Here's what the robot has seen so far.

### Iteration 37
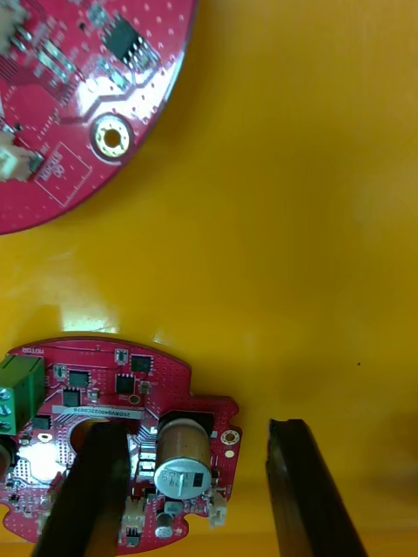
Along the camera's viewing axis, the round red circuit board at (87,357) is 9.9cm out.
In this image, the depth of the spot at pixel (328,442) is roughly 12.0cm.
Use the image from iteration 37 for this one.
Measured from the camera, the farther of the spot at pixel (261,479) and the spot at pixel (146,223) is the spot at pixel (261,479).

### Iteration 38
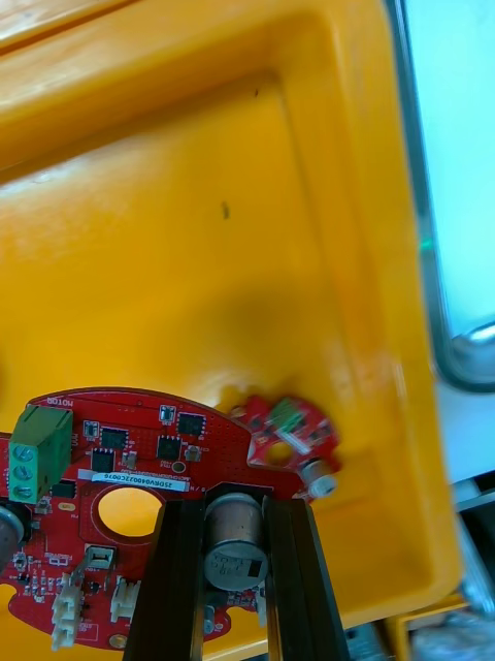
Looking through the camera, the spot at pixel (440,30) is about 16.9cm away.
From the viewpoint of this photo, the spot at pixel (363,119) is 12.2cm away.
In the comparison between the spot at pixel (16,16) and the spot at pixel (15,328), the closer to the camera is the spot at pixel (16,16).
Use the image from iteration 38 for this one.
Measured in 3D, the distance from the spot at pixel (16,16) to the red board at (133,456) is 11.8cm.
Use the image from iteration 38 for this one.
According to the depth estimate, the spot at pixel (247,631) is 23.1cm from the camera.

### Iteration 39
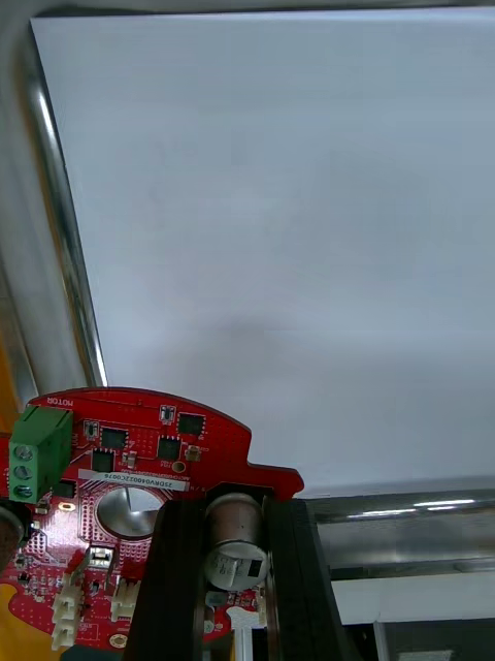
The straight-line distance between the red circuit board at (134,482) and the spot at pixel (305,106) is 13.0cm.
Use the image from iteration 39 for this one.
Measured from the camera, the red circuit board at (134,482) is 10.5cm away.
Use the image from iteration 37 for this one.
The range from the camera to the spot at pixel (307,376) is 10.6cm.
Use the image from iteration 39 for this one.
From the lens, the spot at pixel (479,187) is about 15.1cm away.
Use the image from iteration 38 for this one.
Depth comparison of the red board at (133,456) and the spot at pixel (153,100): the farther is the spot at pixel (153,100).
